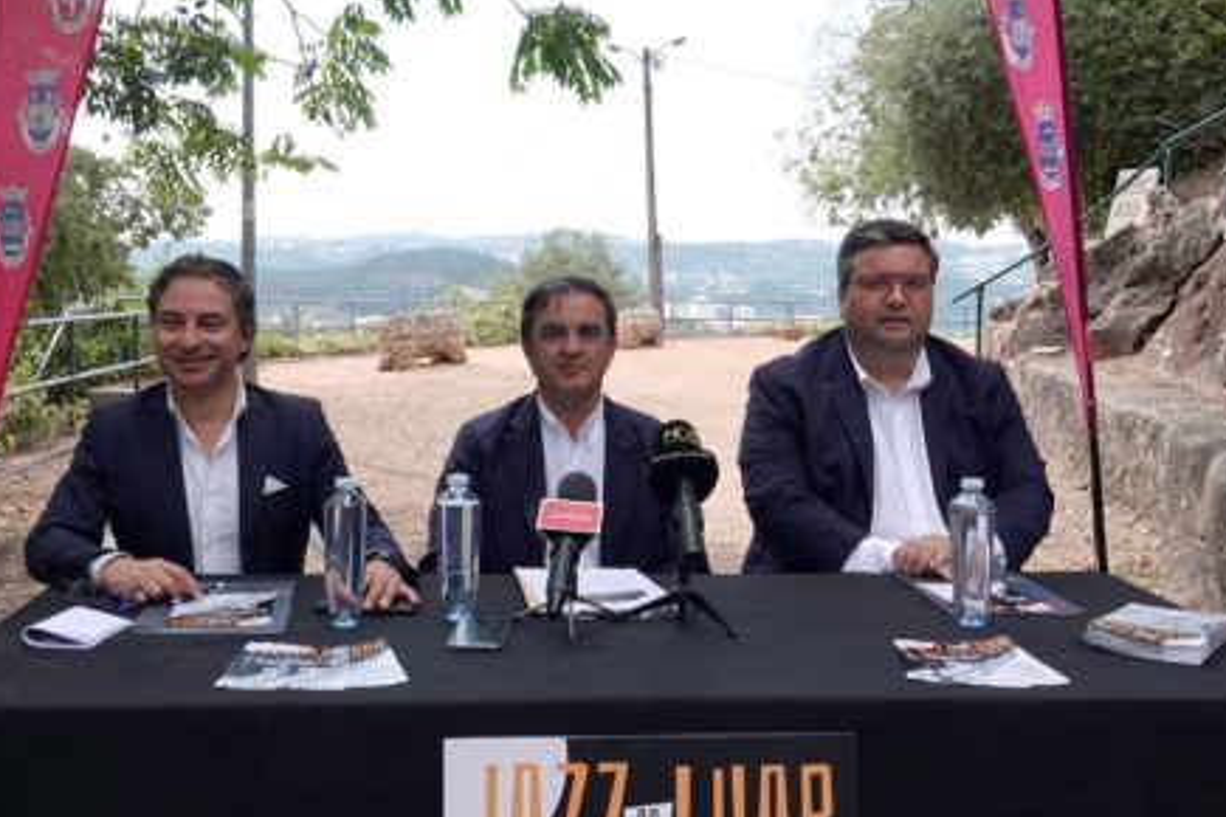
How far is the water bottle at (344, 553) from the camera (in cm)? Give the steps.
Endpoints: (346, 475), (339, 628)
Physical size ≈ 22.8 cm
Size in the image = √((346 − 339)² + (628 − 475)²) = 153 px
Focal length ≈ 1350 px
Depth = focal length × physical size / size in the image = 1350 × 22.8 / 153 = 201.2 cm
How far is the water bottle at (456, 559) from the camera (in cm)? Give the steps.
Endpoints: (456, 473), (456, 626)
Physical size ≈ 23.3 cm
Size in the image = 626 − 473 = 153 px
Depth = focal length × physical size / size in the image = 1350 × 23.3 / 153 = 205.6 cm
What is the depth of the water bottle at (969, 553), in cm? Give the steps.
Endpoints: (970, 476), (976, 628)
Physical size ≈ 22.8 cm
Size in the image = √((976 − 970)² + (628 − 476)²) = 152 px
Depth = focal length × physical size / size in the image = 1350 × 22.8 / 152 = 202.5 cm
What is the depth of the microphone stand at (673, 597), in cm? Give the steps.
Endpoints: (609, 618), (737, 636)
Physical size ≈ 19.4 cm
Size in the image = √((737 − 609)² + (636 − 618)²) = 129 px
Depth = focal length × physical size / size in the image = 1350 × 19.4 / 129 = 203.0 cm
